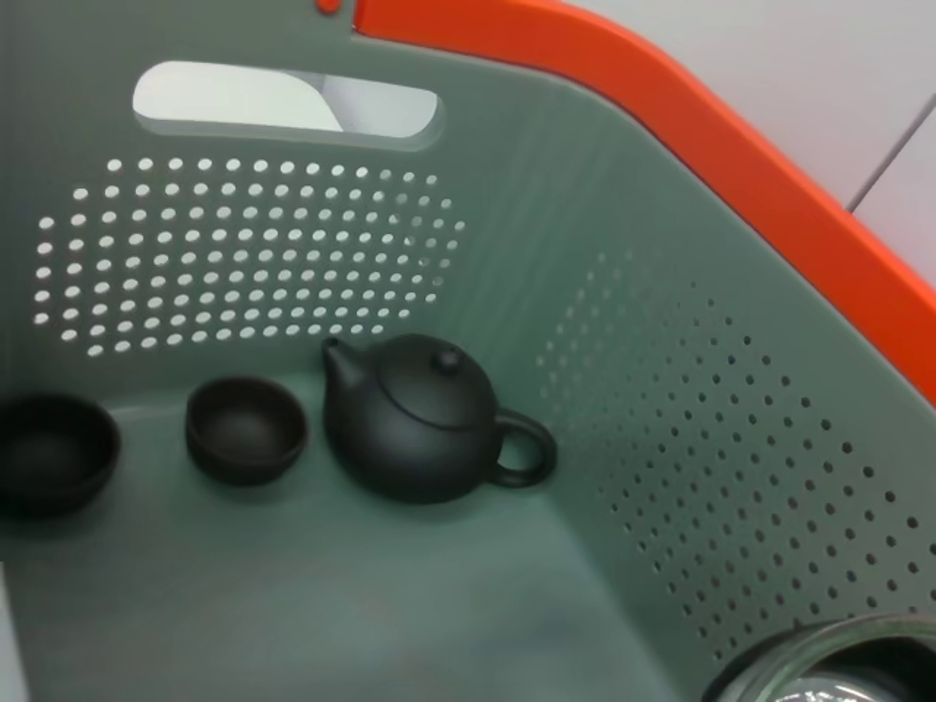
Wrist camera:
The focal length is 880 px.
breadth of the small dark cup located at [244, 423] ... 2 in
